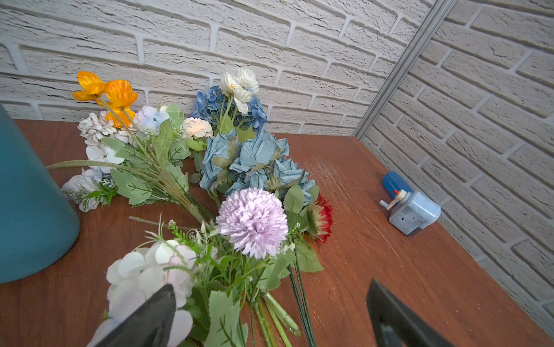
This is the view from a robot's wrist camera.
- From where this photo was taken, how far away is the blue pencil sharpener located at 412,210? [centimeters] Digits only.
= 42.7
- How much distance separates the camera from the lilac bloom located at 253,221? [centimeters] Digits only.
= 15.4
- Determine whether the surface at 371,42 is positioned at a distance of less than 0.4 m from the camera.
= No.
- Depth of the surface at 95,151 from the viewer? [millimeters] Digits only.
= 286
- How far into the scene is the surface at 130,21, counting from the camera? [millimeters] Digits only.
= 340
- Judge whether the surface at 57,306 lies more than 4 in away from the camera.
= Yes.
